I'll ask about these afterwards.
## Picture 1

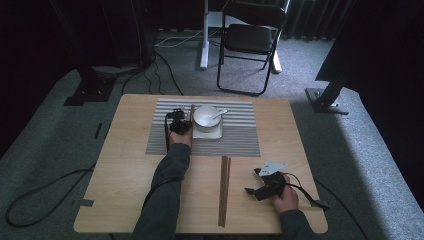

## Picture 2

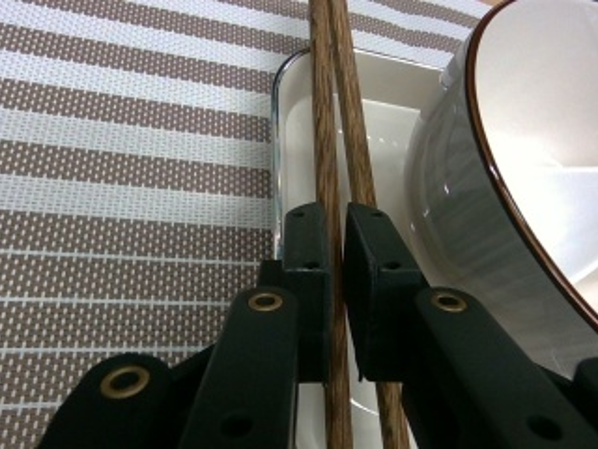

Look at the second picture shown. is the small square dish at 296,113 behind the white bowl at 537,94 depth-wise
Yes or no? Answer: yes
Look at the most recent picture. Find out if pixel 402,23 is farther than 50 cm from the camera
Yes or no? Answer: no
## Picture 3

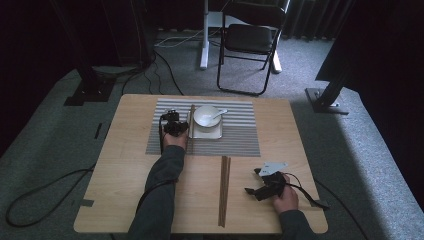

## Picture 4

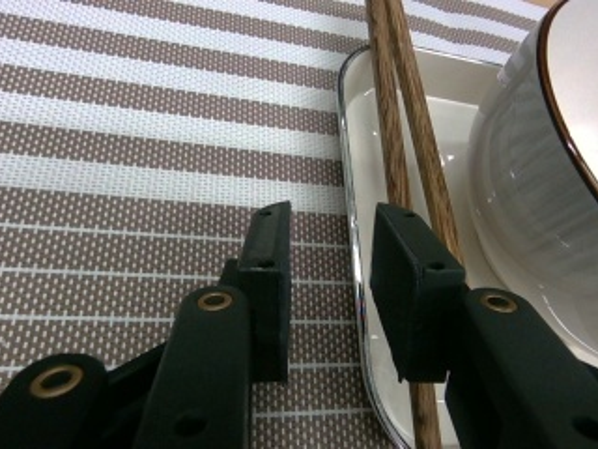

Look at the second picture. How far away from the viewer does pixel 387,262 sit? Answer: 8.0 cm
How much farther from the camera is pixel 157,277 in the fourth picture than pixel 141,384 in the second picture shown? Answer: 6.0 cm
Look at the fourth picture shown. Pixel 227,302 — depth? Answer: 7.1 cm
